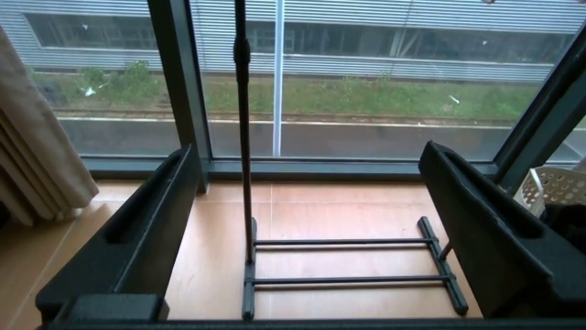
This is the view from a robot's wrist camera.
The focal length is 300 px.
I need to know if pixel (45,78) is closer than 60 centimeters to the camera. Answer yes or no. no
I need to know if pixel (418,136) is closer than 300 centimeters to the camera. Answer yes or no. yes
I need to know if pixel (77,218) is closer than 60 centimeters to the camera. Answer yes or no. no
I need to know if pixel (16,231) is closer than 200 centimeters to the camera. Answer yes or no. yes
